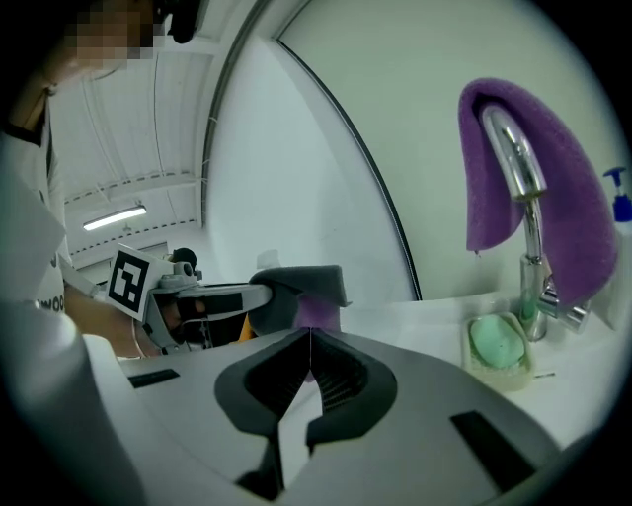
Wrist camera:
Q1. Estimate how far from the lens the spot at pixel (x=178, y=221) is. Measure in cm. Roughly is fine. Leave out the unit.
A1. 274

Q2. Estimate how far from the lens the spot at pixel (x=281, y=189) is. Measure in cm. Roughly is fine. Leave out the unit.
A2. 49

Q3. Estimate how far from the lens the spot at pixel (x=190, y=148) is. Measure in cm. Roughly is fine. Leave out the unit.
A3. 133

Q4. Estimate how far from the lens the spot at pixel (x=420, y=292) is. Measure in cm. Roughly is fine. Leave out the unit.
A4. 40

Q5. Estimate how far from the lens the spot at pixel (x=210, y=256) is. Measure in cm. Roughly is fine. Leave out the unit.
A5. 313

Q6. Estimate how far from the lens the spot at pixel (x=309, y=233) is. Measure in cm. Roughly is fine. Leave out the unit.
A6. 44

